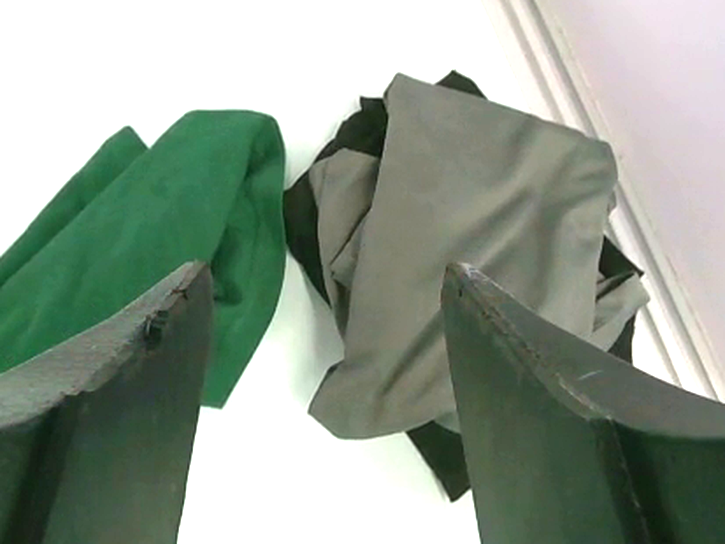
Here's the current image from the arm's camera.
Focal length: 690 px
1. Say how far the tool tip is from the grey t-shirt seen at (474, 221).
0.27 m.
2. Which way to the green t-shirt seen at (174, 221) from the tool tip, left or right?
Left.
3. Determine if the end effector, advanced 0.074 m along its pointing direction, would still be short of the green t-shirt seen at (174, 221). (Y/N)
Y.
